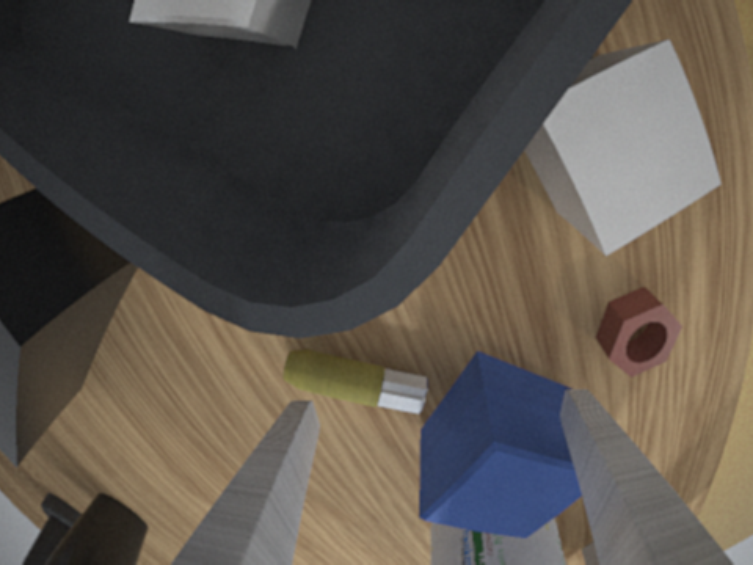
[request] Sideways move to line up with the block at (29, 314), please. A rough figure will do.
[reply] Left 108 mm.
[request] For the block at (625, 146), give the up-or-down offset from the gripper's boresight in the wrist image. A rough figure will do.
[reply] Up 71 mm.
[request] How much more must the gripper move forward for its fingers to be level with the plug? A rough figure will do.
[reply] Approx. 20 mm.
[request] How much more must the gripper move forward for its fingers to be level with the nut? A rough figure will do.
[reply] Approx. 26 mm.
